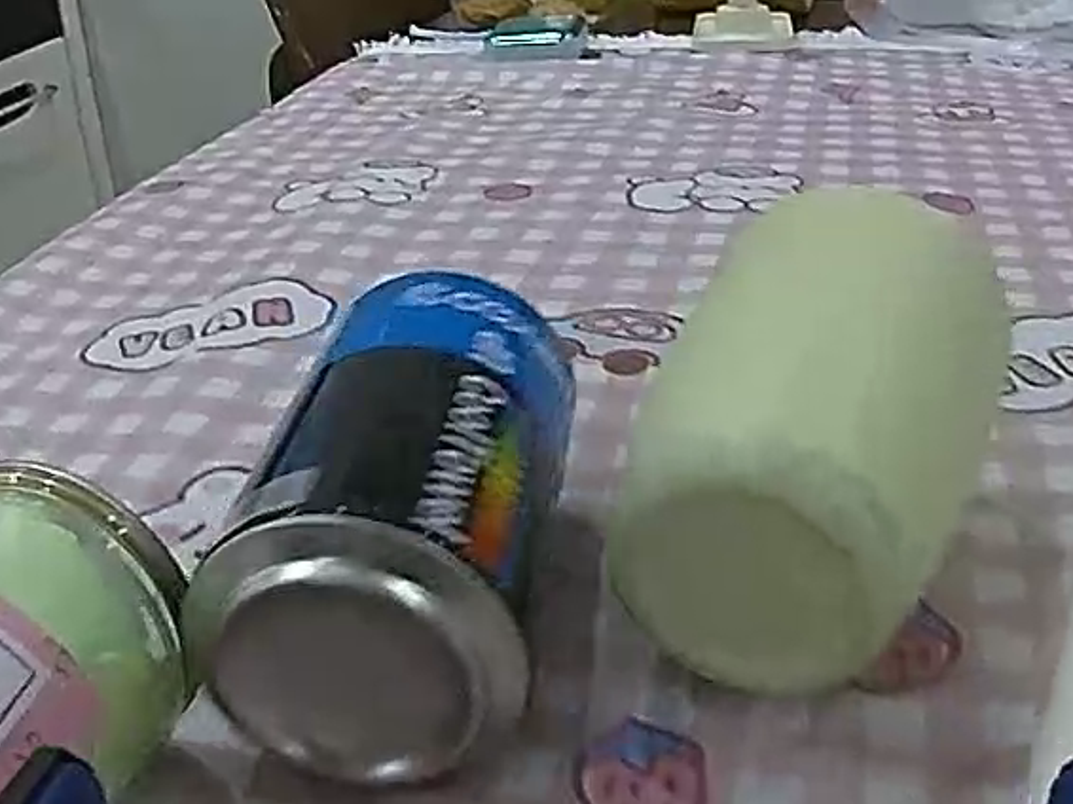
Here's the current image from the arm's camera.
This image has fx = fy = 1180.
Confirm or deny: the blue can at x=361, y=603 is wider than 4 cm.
Yes
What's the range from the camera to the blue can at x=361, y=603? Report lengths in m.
0.191 m
